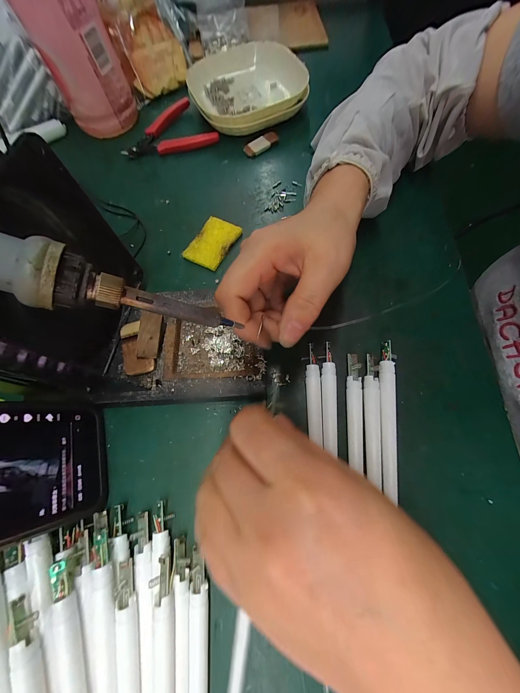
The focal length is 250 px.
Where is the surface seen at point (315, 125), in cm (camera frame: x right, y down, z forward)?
(7.5, -29.9, 33.7)

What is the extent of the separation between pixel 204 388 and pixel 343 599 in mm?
146

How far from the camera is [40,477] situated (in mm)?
152

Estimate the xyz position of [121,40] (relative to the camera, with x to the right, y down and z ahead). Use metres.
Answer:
(-0.169, -0.373, 0.304)

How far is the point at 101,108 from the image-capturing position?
0.299 m

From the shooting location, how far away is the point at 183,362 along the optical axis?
0.215m

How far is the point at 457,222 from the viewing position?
0.344 meters

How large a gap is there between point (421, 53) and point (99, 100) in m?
0.341

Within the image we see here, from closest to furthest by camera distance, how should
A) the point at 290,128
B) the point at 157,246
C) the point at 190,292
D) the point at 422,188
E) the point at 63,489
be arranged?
the point at 63,489 → the point at 190,292 → the point at 157,246 → the point at 422,188 → the point at 290,128

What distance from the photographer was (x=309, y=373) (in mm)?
200

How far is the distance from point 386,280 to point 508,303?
3.89 inches

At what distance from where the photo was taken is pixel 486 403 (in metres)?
0.191

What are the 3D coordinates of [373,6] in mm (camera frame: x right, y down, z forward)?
(202, -604, 442)

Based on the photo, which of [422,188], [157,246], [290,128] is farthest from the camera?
[290,128]

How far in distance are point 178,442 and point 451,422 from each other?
0.211 metres

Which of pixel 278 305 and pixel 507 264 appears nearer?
pixel 278 305

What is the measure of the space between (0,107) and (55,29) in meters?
0.146

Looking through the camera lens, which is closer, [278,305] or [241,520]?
[241,520]

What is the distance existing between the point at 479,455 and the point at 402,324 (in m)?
0.110

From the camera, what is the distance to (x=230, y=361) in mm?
212

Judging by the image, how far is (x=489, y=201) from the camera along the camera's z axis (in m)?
0.334

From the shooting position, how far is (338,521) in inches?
3.39

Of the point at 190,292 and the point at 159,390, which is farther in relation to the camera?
the point at 190,292
